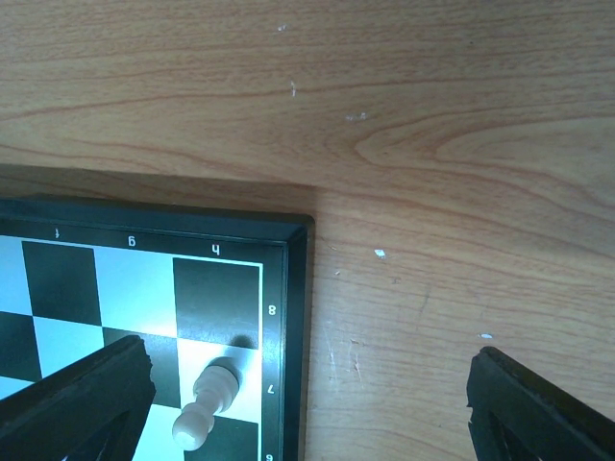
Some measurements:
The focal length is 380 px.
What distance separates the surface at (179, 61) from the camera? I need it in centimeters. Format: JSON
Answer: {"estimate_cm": 13.1}
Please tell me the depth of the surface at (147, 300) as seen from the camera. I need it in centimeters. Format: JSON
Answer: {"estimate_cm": 13.7}
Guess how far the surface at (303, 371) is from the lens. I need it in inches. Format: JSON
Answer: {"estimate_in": 5.4}
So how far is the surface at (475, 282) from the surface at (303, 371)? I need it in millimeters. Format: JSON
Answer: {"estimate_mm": 69}
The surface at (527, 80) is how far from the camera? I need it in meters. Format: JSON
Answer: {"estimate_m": 0.112}
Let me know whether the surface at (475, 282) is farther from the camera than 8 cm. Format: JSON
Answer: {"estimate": true}
